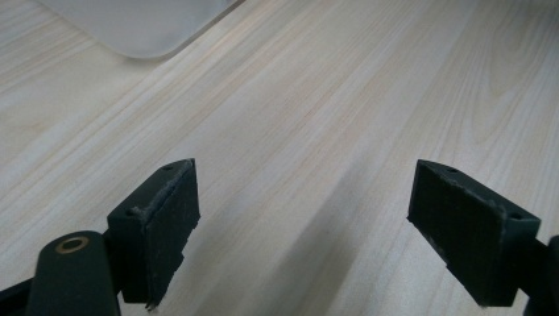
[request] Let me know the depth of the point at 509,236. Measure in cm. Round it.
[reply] about 6 cm
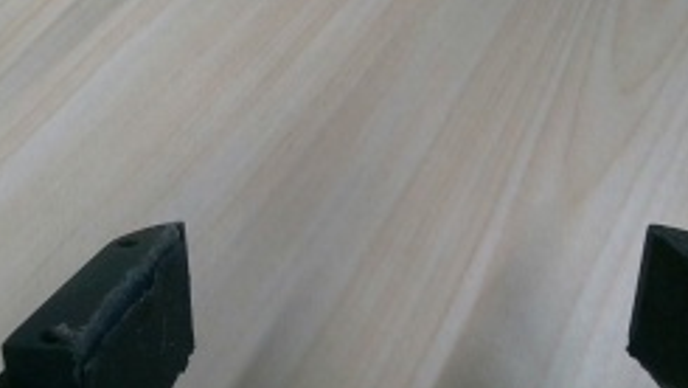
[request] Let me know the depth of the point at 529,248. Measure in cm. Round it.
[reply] about 14 cm
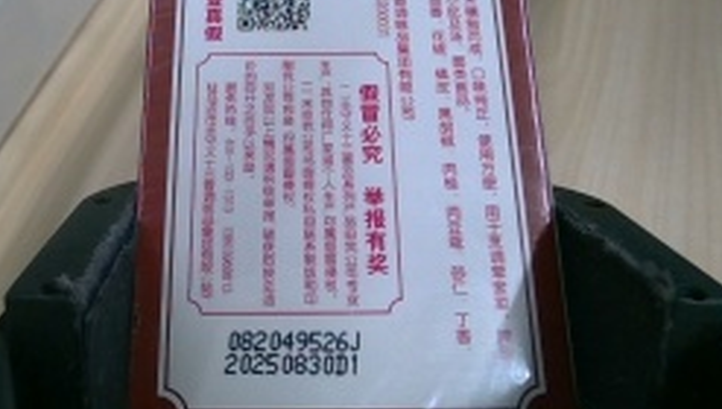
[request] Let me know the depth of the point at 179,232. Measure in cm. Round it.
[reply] about 9 cm
